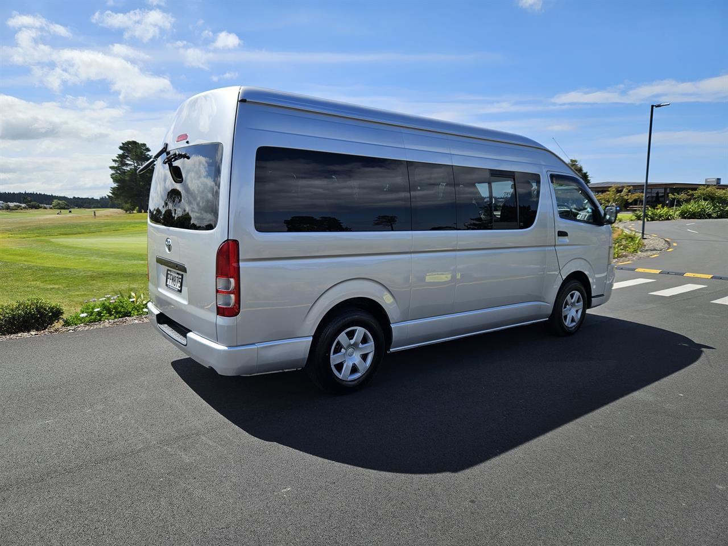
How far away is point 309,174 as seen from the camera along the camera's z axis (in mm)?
3949

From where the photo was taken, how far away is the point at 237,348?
369 cm

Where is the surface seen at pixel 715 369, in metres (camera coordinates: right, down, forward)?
(3.79, 1.04, 5.29)

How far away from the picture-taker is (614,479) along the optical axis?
3.09 metres

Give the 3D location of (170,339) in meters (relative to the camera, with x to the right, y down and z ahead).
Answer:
(-1.73, 0.60, 4.37)

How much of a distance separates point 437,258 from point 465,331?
96cm

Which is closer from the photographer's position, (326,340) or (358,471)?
(358,471)

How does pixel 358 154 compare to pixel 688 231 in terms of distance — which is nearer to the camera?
pixel 358 154

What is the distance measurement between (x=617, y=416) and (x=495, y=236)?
2.13m

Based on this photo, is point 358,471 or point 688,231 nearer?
point 358,471

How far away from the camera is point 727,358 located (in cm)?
567

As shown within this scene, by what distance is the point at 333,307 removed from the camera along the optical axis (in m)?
4.20

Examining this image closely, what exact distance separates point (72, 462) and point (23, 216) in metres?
33.2

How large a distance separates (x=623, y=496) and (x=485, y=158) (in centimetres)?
351

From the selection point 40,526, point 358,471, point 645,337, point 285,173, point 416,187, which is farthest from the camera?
point 645,337

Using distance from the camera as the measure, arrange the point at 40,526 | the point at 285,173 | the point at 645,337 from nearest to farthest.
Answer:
the point at 40,526
the point at 285,173
the point at 645,337

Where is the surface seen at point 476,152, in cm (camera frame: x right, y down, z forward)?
(120, -129, 521)

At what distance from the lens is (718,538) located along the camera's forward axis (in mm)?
2545

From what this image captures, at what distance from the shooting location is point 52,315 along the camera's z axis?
6688 millimetres

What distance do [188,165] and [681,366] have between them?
5455 mm

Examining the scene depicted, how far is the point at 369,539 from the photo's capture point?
2.51 meters

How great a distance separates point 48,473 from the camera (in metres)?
3.08

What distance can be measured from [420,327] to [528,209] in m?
2.05
